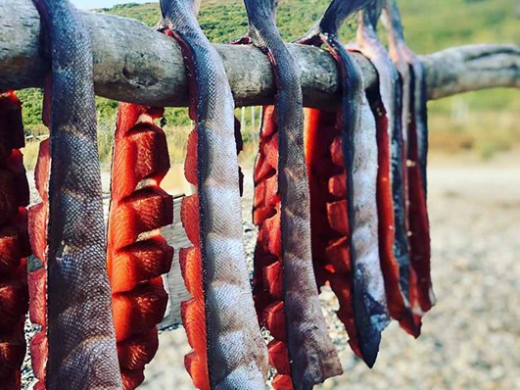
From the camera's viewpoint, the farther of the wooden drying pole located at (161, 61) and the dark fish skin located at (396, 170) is the dark fish skin.
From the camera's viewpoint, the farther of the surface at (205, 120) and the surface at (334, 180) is the surface at (334, 180).
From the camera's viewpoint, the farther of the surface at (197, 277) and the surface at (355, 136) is the surface at (355, 136).
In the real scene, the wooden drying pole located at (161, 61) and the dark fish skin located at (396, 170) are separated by 58 cm, point to point.
